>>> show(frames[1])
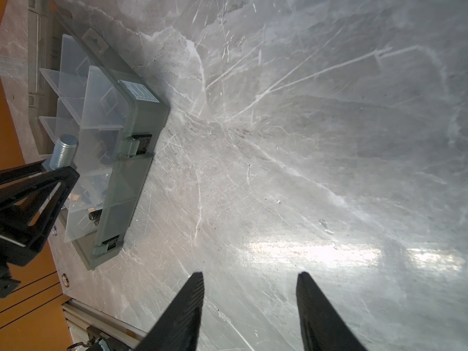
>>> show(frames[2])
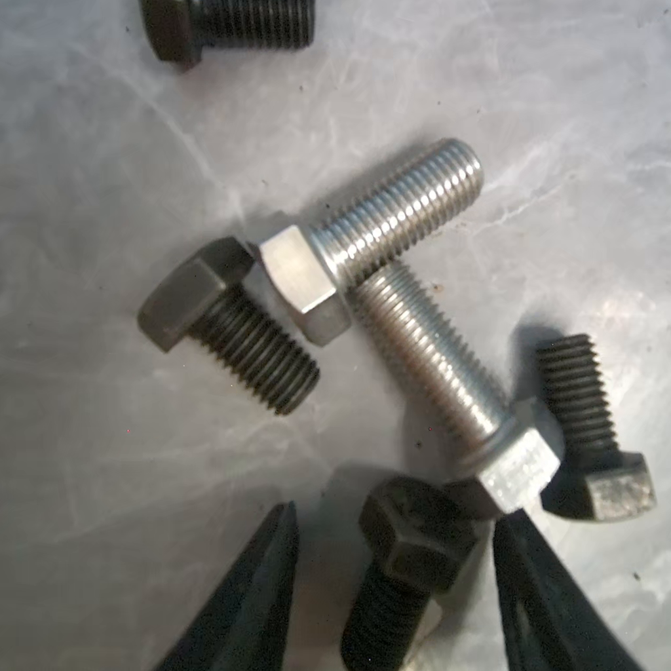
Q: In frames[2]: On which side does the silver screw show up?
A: right
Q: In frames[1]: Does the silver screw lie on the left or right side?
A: left
